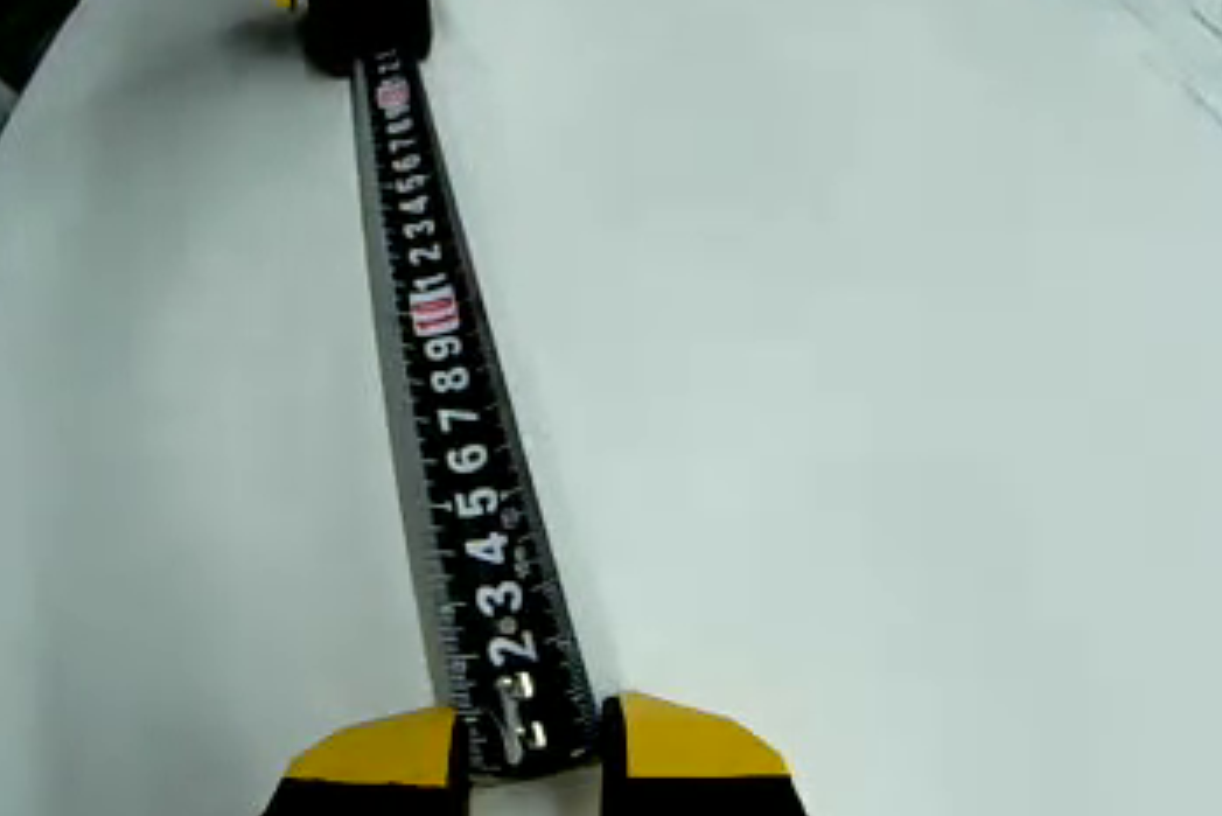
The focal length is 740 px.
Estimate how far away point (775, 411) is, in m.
0.160
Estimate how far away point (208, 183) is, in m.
0.232
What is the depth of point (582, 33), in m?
0.261
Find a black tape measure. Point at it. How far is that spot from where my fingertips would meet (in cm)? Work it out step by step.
Where the fingertips would meet: at (556, 679), depth ~ 12.5 cm
Black tape measure: at (509, 663), depth ~ 12.2 cm
Ahead = object depth - fingertip depth = 12.2 - 12.5 = -0.3 cm
Right of the fingertips ~ -0.8 cm
Down from the fingertips ~ -0.5 cm
Distance = sqrt(ahead**2 + right**2 + down**2) = sqrt((-0.3)**2 + (-0.8)**2 + (-0.5)**2) = 1.0 cm
